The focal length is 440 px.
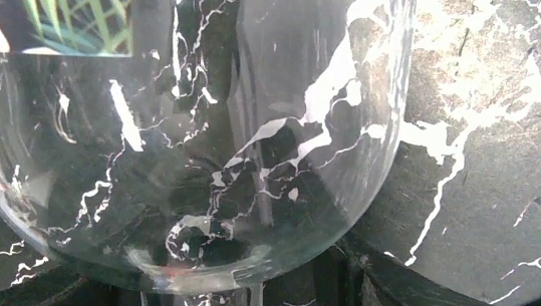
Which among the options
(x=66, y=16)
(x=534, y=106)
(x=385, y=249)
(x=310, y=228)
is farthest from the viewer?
(x=385, y=249)

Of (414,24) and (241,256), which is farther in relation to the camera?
(414,24)

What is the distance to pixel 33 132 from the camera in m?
0.078

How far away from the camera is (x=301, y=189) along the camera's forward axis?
0.286 ft

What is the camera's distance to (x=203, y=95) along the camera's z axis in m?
0.076

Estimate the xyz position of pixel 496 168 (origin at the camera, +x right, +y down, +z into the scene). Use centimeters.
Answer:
(7.0, 0.5, 13.6)

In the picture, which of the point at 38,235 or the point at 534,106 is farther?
the point at 534,106

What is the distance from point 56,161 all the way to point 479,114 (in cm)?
11.6

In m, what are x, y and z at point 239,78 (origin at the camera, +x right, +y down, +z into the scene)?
(-0.005, -0.013, 0.076)

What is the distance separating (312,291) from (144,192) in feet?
0.328

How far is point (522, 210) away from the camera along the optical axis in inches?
5.42

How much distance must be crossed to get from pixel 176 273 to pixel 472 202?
100mm

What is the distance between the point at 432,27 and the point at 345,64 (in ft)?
0.195

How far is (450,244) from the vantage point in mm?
145

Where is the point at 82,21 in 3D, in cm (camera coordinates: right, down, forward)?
(-3.1, -2.1, 7.1)

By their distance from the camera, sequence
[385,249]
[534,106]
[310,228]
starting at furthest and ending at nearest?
1. [385,249]
2. [534,106]
3. [310,228]

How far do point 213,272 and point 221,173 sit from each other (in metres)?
0.021

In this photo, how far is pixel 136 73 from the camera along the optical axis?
73 millimetres

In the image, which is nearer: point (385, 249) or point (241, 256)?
point (241, 256)

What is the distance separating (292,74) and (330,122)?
1.3 centimetres

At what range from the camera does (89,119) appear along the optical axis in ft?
0.248

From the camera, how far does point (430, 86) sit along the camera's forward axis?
5.25 inches

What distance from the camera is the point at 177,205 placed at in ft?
0.263
